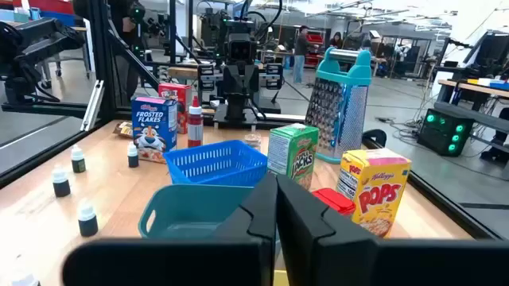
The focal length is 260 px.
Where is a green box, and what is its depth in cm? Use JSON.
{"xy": [294, 138], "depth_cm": 36.6}
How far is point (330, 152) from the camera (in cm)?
58.8
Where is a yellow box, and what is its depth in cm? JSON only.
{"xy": [375, 169], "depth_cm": 30.2}
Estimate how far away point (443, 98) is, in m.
3.437
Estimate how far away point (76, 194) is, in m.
0.394
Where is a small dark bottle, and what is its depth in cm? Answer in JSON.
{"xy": [76, 153], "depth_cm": 45.1}
